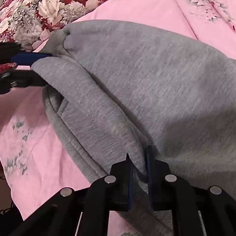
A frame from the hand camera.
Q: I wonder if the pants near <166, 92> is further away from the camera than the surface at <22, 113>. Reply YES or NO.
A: NO.
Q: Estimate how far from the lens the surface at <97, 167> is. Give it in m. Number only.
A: 0.127
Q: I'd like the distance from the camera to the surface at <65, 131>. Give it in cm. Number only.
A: 14.5
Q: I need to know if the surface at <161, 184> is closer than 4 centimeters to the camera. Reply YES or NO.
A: NO.
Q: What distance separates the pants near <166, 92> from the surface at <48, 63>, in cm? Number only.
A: 12.7
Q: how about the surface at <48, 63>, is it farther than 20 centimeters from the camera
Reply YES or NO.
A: NO.
